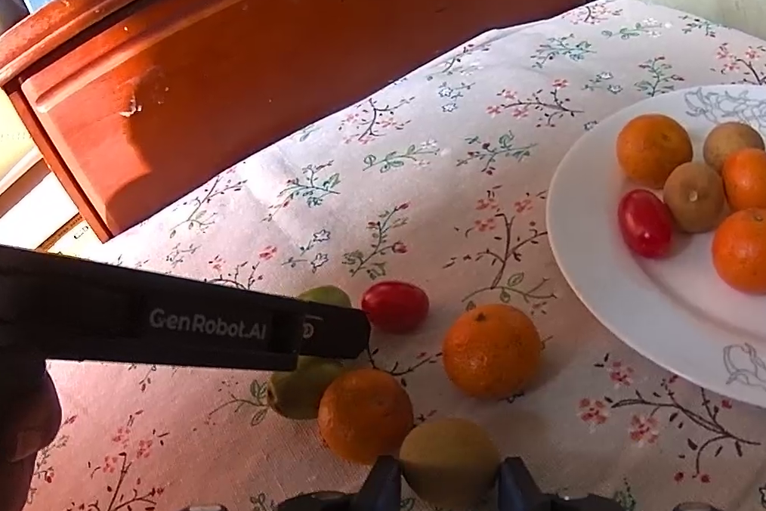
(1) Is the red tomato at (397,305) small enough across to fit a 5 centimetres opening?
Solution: Yes
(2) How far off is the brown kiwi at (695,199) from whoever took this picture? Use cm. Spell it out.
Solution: Twenty centimetres
